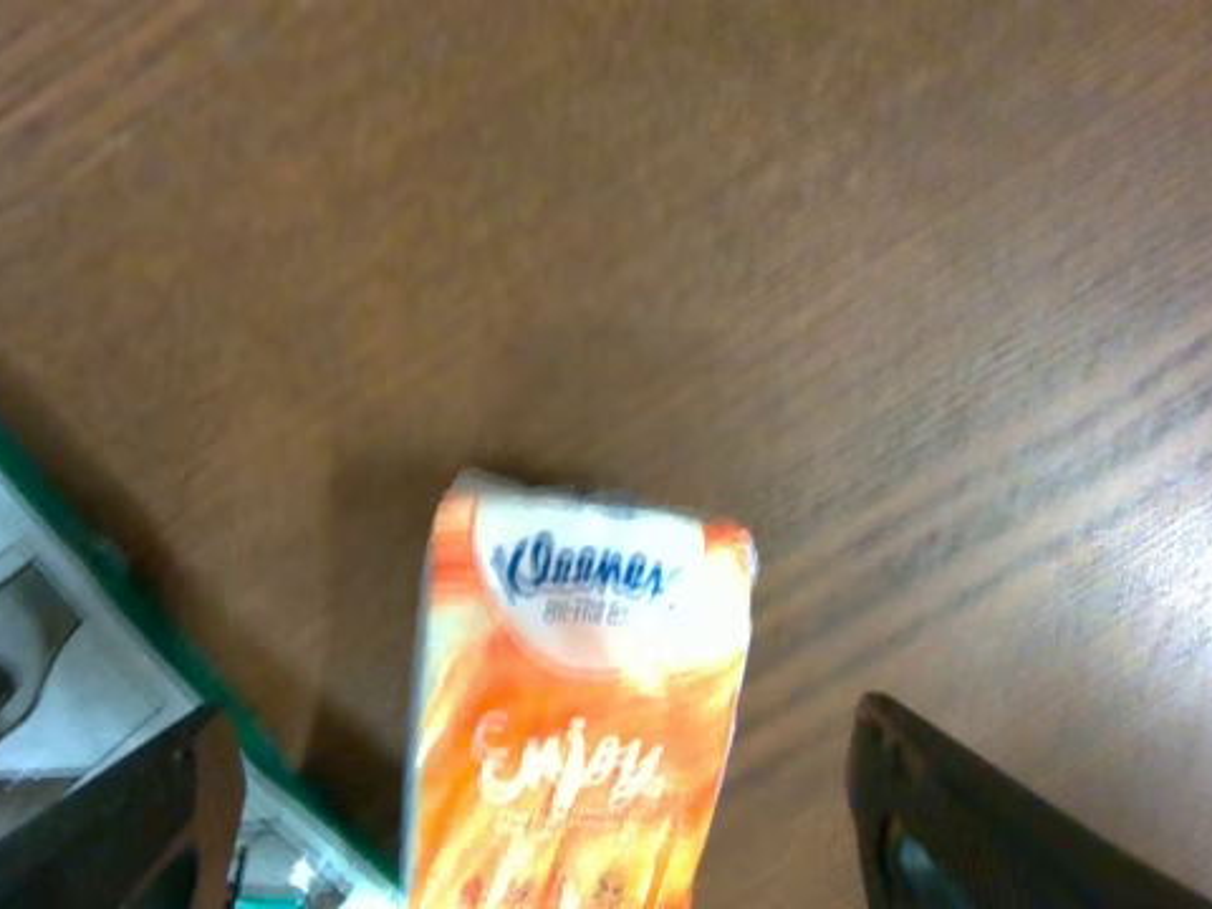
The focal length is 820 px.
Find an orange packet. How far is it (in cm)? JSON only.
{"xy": [584, 632], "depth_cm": 12.8}
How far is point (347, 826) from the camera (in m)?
0.15
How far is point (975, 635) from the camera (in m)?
0.16
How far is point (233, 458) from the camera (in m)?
0.15
